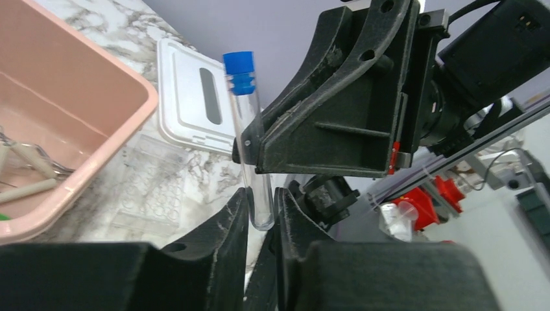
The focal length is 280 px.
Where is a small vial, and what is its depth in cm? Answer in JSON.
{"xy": [239, 59], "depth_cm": 11.4}
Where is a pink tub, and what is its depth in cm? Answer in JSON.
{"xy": [79, 102], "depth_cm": 33.8}
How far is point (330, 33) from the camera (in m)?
0.171
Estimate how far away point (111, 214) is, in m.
0.355
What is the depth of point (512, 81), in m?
0.187
